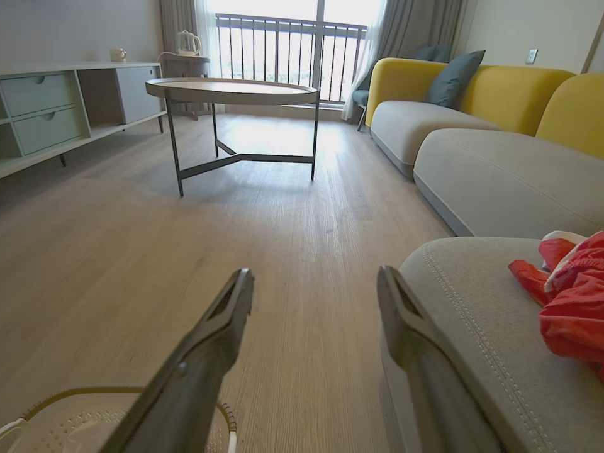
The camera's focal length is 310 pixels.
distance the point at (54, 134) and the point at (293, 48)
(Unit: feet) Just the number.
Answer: 9.1
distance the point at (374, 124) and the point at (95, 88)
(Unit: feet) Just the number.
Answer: 6.4
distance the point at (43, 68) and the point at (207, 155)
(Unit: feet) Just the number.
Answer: 3.0
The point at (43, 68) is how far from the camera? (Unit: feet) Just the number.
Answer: 4.2
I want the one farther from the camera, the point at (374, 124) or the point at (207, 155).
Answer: point at (374, 124)
